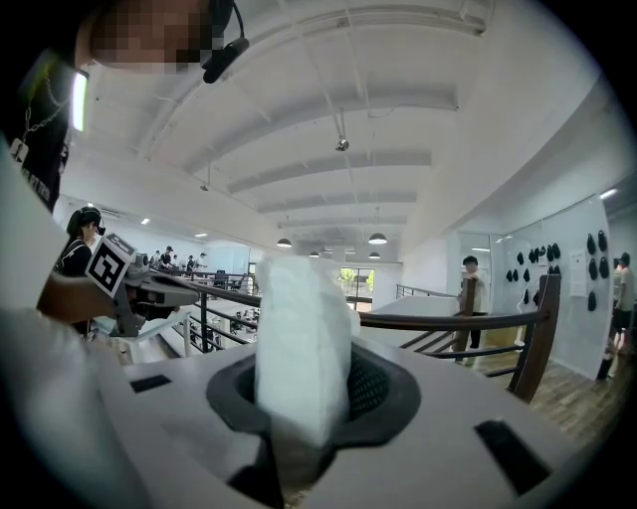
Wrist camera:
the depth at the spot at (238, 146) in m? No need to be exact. 2.3 metres
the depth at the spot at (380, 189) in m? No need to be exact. 3.9 metres
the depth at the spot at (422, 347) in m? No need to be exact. 1.7 metres
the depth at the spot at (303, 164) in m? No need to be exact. 3.2 metres
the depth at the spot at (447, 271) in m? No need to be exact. 2.6 metres
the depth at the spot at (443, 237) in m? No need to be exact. 2.7 metres
